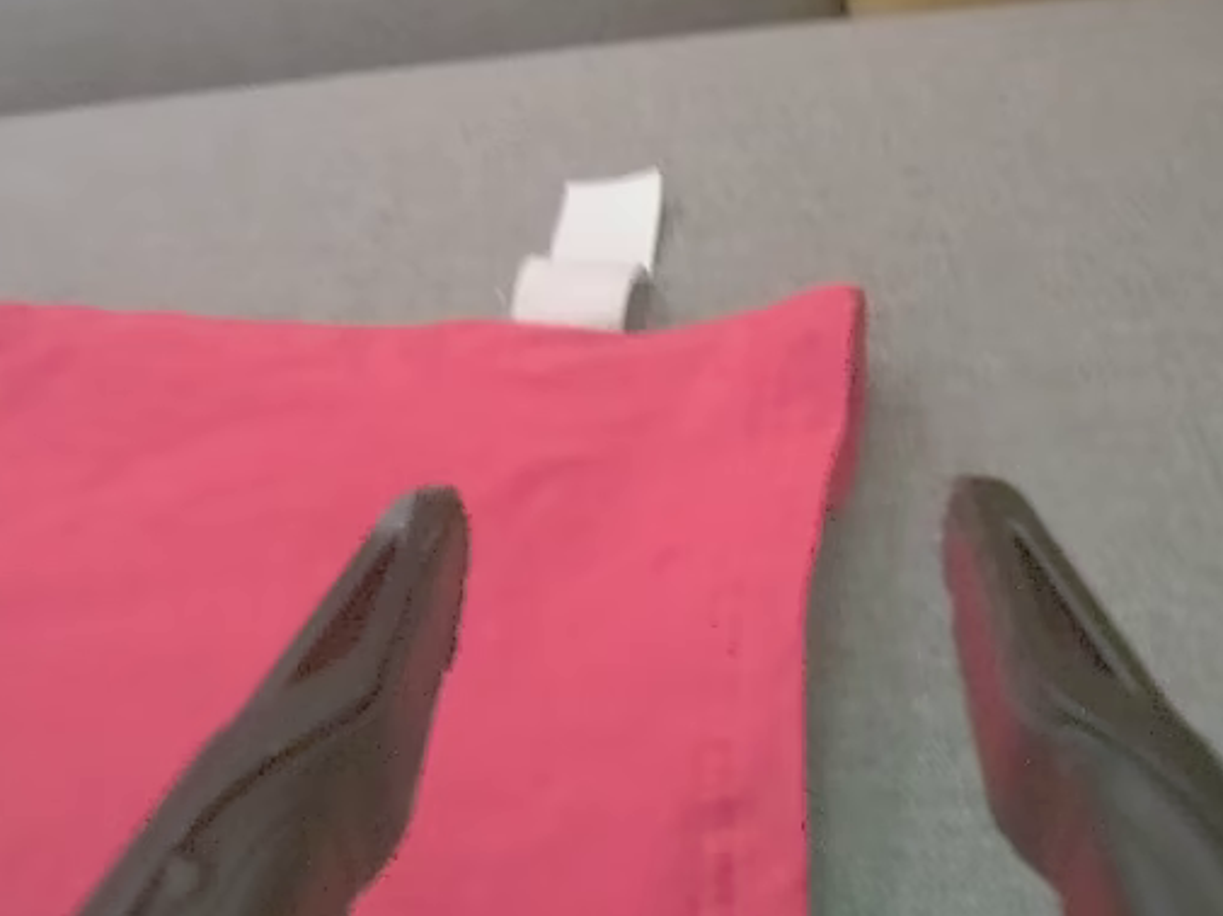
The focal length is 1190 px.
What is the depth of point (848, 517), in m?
0.231
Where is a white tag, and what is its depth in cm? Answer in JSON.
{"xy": [572, 296], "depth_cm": 26.6}
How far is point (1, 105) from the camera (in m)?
0.506
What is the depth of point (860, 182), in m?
0.297
